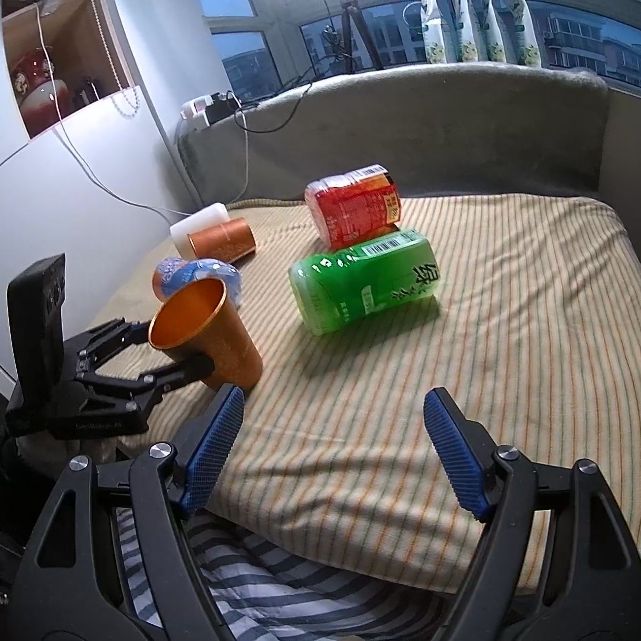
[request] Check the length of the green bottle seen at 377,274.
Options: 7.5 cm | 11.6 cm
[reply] 11.6 cm
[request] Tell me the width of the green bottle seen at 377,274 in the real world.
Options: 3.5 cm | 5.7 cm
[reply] 5.7 cm
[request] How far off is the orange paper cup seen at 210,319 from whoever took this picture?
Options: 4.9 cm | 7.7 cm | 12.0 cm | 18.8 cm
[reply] 18.8 cm
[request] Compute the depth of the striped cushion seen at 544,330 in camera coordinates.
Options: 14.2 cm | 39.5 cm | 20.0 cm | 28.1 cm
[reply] 20.0 cm
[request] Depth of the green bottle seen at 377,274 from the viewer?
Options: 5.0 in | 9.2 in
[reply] 9.2 in
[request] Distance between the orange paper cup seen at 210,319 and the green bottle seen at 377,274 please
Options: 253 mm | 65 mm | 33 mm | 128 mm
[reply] 128 mm
